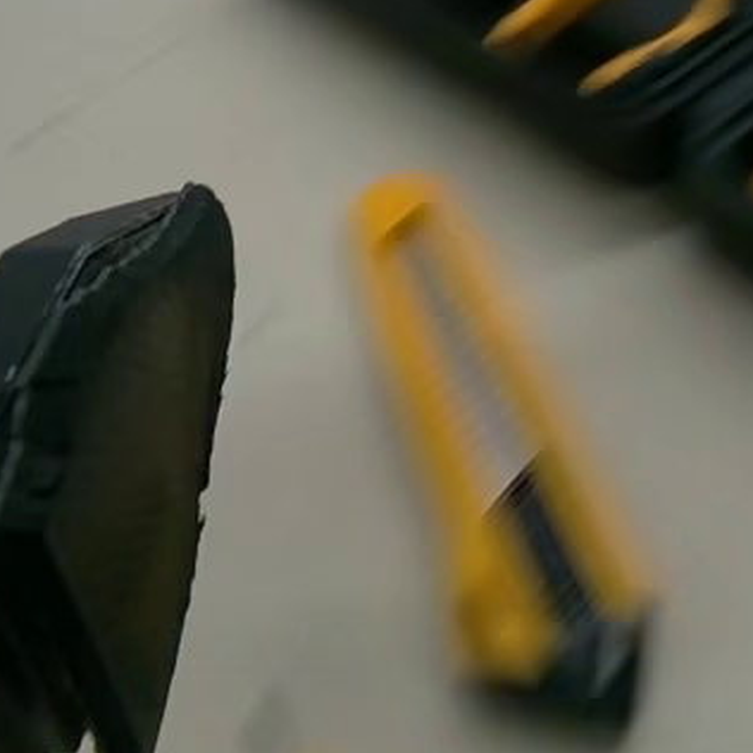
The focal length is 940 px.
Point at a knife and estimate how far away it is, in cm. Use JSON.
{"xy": [503, 446], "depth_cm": 20.1}
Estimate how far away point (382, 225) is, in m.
0.245
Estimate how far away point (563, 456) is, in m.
0.196
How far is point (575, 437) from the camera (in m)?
0.207
